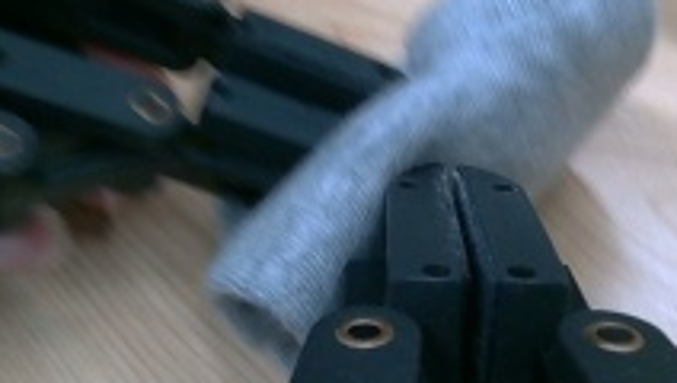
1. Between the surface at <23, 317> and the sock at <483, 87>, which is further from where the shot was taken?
surface at <23, 317>
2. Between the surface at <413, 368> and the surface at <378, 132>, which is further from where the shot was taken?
surface at <378, 132>
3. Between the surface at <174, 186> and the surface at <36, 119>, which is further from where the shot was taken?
surface at <174, 186>
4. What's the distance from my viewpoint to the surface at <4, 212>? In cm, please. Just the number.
9.0
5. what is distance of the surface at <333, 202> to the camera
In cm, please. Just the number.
9.6
